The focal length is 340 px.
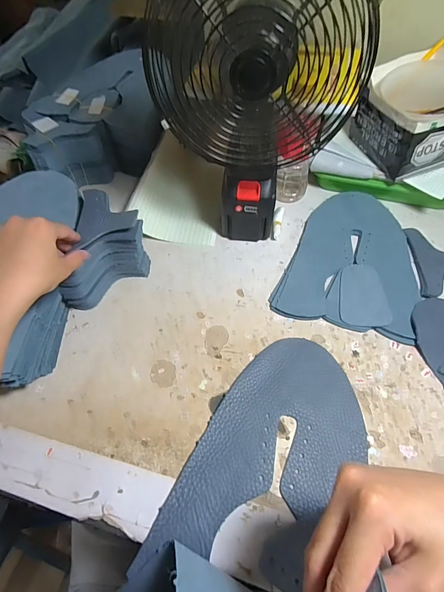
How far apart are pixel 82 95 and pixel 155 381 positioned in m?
0.490

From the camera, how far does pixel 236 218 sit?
0.477 metres

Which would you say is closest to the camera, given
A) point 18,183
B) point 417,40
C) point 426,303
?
point 426,303

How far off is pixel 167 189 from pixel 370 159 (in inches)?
12.92

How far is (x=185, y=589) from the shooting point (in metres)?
0.250

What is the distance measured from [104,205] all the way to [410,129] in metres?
0.413

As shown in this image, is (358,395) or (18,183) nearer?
(358,395)

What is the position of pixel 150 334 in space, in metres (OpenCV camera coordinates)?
(-0.093, 0.049, 0.438)

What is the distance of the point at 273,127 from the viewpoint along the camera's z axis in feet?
1.159

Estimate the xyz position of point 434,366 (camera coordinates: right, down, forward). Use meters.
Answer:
(0.254, 0.084, 0.404)

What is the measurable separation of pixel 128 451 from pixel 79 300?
19.7 cm

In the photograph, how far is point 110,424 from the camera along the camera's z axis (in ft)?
1.231

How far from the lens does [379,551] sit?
0.176 meters

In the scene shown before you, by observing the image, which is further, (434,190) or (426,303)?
(434,190)

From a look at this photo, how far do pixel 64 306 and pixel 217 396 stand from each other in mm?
233

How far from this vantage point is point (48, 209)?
1.537ft

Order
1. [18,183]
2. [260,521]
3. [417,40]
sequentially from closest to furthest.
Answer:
[260,521]
[18,183]
[417,40]

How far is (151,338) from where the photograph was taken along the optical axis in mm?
435

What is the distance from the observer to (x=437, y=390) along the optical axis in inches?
15.41

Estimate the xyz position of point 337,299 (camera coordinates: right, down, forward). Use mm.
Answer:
(154, 5, 451)

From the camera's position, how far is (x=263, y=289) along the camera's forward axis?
1.547ft

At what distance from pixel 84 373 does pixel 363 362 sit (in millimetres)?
340

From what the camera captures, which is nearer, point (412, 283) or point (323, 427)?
point (323, 427)
